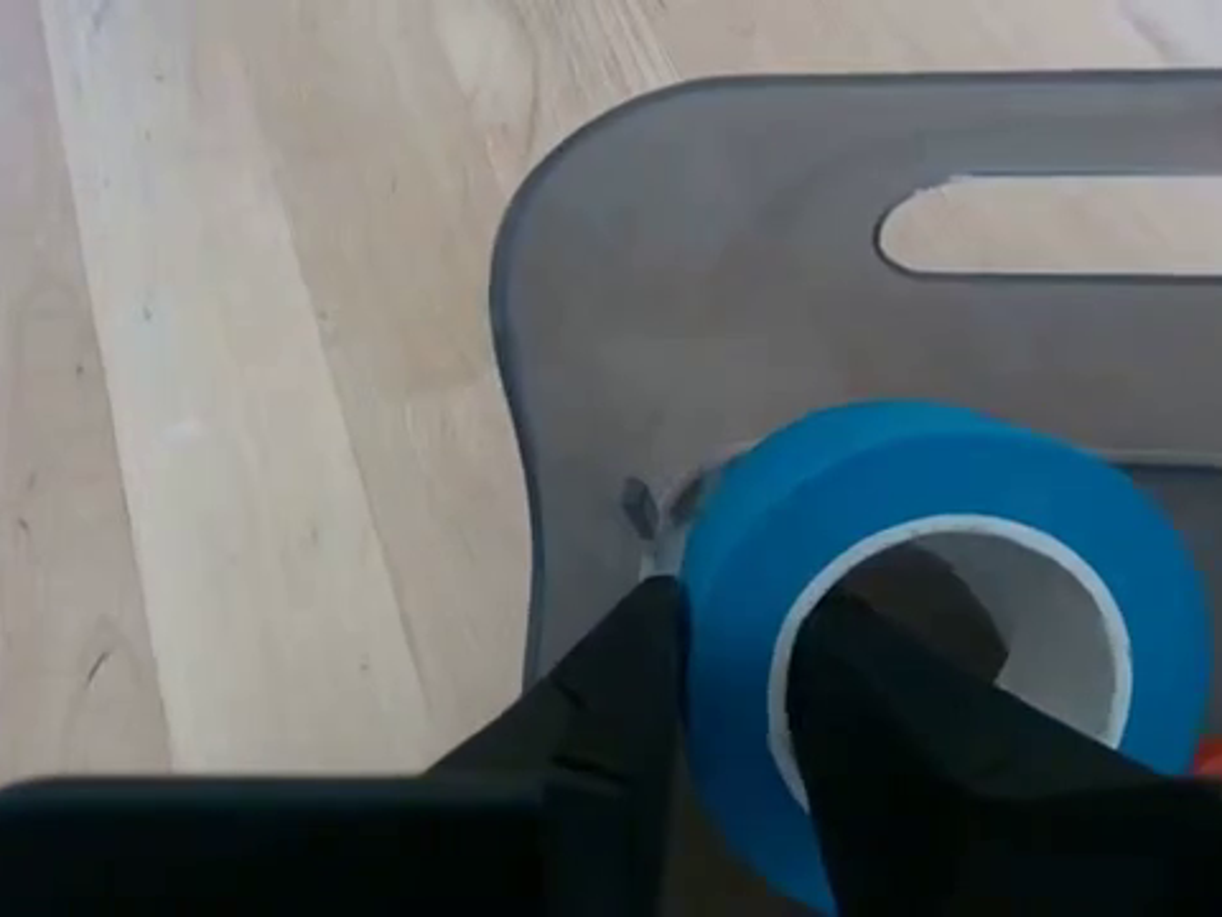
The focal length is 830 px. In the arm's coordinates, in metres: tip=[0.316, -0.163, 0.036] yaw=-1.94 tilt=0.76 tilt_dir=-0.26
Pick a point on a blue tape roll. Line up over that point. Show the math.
Blue tape roll: pixel (950, 510)
Where the gripper would land: (727, 601)
Gap right in the image: about 0.026 m
Gap up in the image: about 0.006 m
Image right, in the arm's axes = (cos(yaw), sin(yaw)) = (cos(-1.94), sin(-1.94)) = (-0.361, -0.933)
Image up, in the arm's axes = (-sin(yaw), cos(yaw)) = (0.933, -0.361)
Move = gap right * image right + gap up * image up = 0.026 * (-0.361, -0.933) + 0.006 * (0.933, -0.361) = (-0.004, -0.026) m
New position = tip + move = (0.316, -0.163) + (-0.004, -0.026) = (0.312, -0.189) m
Distance to move = sqrt((-0.004)^2 + (-0.026)^2) = 0.026 m
Lined up before moving (within 0.02 m)? 0.026 >= 0.02, so no
